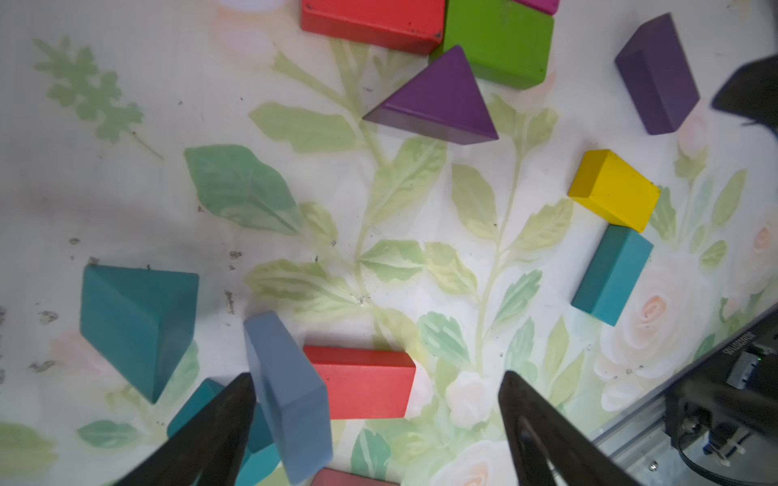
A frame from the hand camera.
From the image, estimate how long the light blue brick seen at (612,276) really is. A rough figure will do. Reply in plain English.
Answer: The object referred to as the light blue brick seen at (612,276) is roughly 60 mm long.
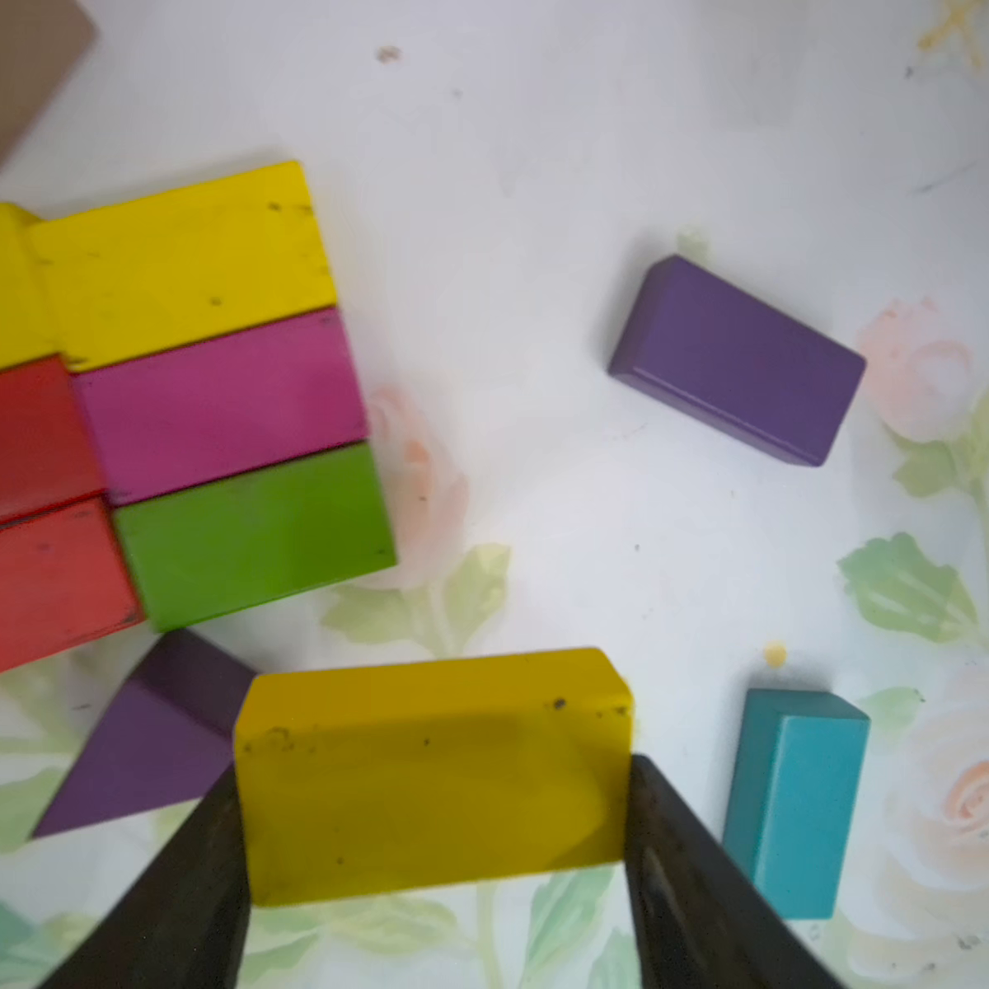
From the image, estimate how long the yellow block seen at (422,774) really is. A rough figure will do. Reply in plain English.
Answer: The object referred to as the yellow block seen at (422,774) is roughly 60 mm long.
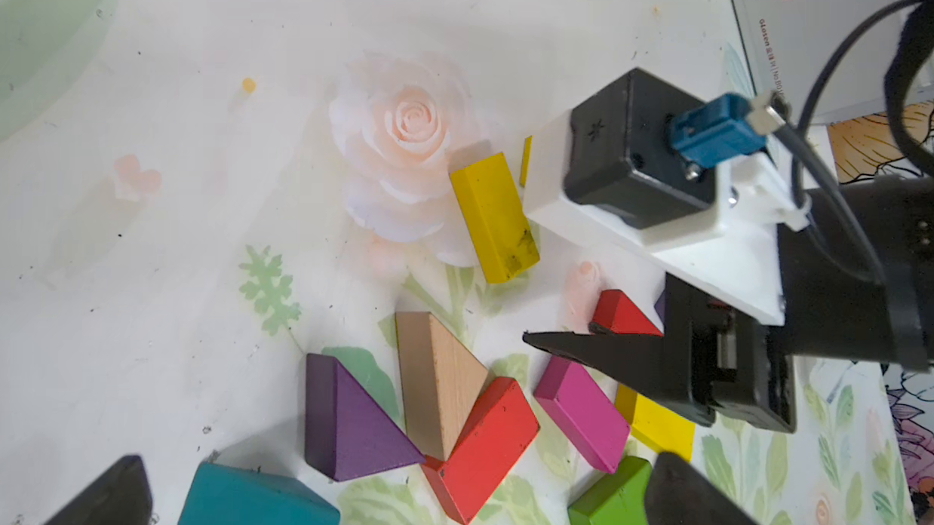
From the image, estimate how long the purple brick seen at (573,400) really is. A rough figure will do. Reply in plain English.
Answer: The object referred to as the purple brick seen at (573,400) is roughly 65 mm long.
